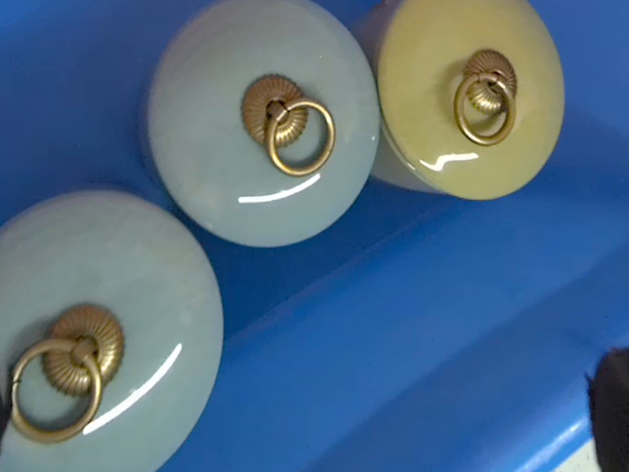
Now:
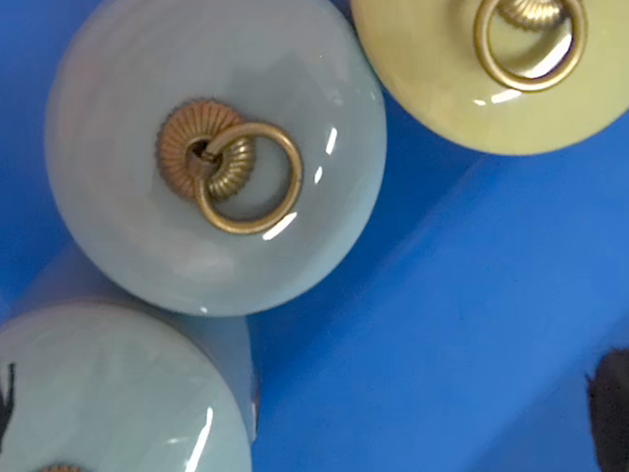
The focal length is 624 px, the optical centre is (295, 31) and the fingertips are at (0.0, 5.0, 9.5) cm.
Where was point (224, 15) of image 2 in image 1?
[302, 30]
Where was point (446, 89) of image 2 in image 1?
[426, 131]
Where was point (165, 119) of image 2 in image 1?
[255, 81]
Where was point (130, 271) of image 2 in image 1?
[190, 181]
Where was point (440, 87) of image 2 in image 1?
[423, 128]
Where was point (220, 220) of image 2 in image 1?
[277, 159]
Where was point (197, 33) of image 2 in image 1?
[284, 35]
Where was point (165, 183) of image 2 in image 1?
[243, 123]
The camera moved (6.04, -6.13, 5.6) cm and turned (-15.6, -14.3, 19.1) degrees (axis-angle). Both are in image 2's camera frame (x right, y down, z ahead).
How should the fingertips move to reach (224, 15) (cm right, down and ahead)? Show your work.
Same point in image 1: (302, 30)
Lens distortion: small
Corrected for the turn = (302, 30) rotated by (15.6, 14.3, -19.1) degrees = (432, -175)
Parallax in x = 432 - 224 = 208 px
Pixels from centre = 432 - 295 = 137 px
Depth = (focal length * move right - pixels from centre * move ahead) / parallax = (624 * 6.04 - 137 * 5.6) / 208 = (3768.96 - 767.2) / 208 = 3001.76 / 208 = 14.4 cm
Right of the camera = (x - centre x) * depth / focal length = (224 - 295) * 14.4 / 624 = -1.6 cm
Down from the camera = (y - centre y) * depth / focal length = (15 - 31) * 14.4 / 624 = -0.4 cm
From the fingertips = (right, down, depth) - fingertips = (-1.6, -0.4, 14.4) - (0.0, 5.0, 9.5) = (-1.6, -5.4, 4.9) cm
Between the fingers? no
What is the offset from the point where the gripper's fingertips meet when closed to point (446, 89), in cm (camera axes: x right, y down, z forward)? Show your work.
Same point in image 1: (426, 131)
Lens distortion: small
Corrected for the turn = (426, 131) rotated by (15.6, 14.3, -19.1) degrees = (600, -118)
Parallax in y = -118 - 89 = -207 px
Pixels from centre = -118 - 31 = -149 px
Depth = (focal length * move down - pixels from centre * move ahead) / parallax = (624 * (-6.13) - (-149) * 5.6) / (-207) = (-3825.12 - (-834.4)) / (-207) = -2990.72 / (-207) = 14.4 cm
Right of the camera = (x - centre x) * depth / focal length = (446 - 295) * 14.4 / 624 = 3.5 cm
Down from the camera = (y - centre y) * depth / focal length = (89 - 31) * 14.4 / 624 = 1.3 cm
From the fingertips = (right, down, depth) - fingertips = (3.5, 1.3, 14.4) - (0.0, 5.0, 9.5) = (3.5, -3.7, 4.9) cm
Between the fingers? no
